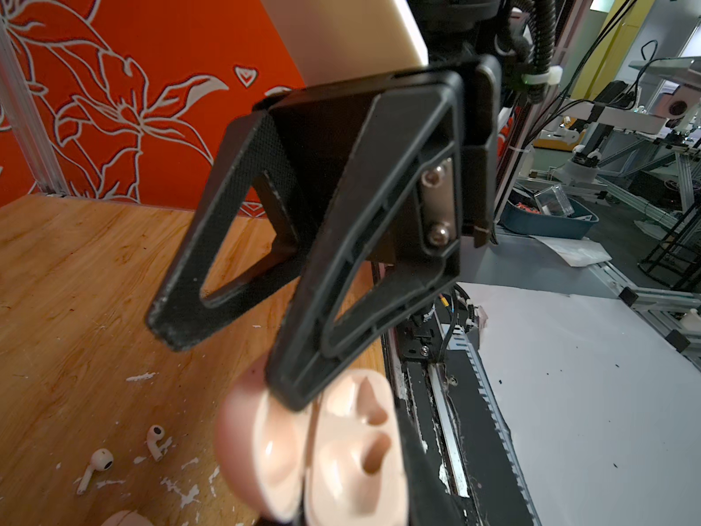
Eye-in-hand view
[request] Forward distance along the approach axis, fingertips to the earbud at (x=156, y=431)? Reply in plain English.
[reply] Along the gripper's pointing direction, the earbud at (x=156, y=431) lies ahead of the fingertips by 13.3cm.
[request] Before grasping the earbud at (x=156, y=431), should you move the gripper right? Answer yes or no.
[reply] No
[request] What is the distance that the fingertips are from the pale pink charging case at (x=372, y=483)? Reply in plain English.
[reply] Distance from the fingertips to the pale pink charging case at (x=372, y=483): 3.5cm.
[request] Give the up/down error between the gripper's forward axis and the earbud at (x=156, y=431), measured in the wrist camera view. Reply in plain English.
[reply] Measured in the wrist cam image, the earbud at (x=156, y=431)'s vertical distance from the end effector's aim line is 19.5cm down.
